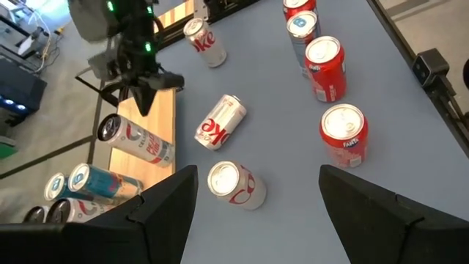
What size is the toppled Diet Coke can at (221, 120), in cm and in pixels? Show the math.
Actual size ≈ 11.9 cm
Edges: (203, 145), (238, 99)
Size in pixels = √((238 − 203)² + (145 − 99)²) = 58 px
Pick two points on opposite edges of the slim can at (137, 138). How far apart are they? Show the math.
Actual size ≈ 5.4 cm
Edges: (130, 154), (143, 128)
Size in pixels = √((143 − 130)² + (154 − 128)²) = 29 px
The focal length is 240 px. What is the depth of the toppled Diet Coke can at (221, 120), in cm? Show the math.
Depth = focal length × actual size ÷ size in pixels = 240 × 11.9 ÷ 58 = 49.2 cm
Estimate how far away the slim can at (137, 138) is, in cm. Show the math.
Depth = focal length × actual size ÷ size in pixels = 240 × 5.4 ÷ 29 = 44.7 cm
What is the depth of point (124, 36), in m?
0.377
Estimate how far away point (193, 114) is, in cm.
60.7
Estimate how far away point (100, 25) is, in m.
0.325
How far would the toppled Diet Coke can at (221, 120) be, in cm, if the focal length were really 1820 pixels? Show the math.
Depth = focal length × actual size ÷ size in pixels = 1820 × 11.9 ÷ 58 = 373.4 cm
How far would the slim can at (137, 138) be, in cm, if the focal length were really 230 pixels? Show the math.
Depth = focal length × actual size ÷ size in pixels = 230 × 5.4 ÷ 29 = 42.8 cm
